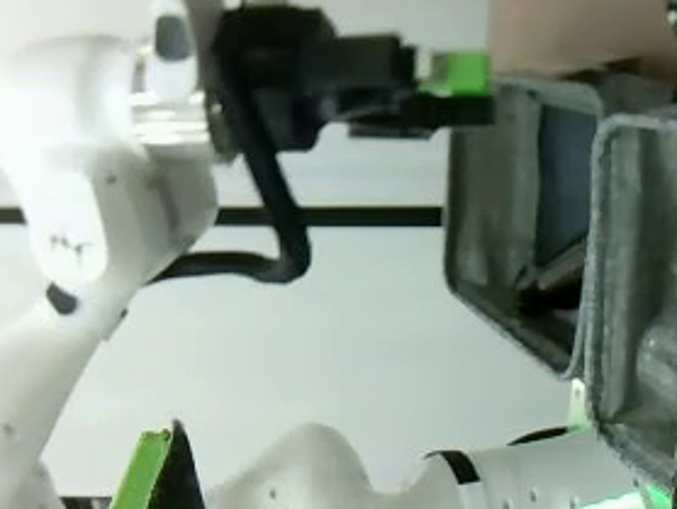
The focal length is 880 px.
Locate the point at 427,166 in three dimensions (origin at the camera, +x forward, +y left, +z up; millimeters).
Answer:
(1338, -134, 133)

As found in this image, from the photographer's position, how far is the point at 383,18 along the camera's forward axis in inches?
48.35

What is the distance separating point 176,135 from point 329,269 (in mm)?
948

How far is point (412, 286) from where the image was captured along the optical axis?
1.51 meters

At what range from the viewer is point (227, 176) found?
127.1 cm

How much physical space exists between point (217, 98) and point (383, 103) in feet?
0.32

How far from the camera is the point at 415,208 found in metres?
1.34

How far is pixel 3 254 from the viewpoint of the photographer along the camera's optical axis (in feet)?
4.40

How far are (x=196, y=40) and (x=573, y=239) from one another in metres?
0.42

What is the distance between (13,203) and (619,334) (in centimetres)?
97.5

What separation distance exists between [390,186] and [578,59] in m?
0.60

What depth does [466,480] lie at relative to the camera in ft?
2.91

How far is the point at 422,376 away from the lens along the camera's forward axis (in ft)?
5.38

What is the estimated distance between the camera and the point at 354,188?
1.34 m

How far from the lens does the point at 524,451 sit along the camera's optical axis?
92.1 centimetres

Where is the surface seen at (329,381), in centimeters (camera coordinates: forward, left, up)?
(162.3, 1.7, -23.3)

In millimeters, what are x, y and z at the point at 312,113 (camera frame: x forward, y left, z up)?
(516, 15, 82)

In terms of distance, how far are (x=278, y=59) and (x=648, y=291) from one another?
0.28 metres
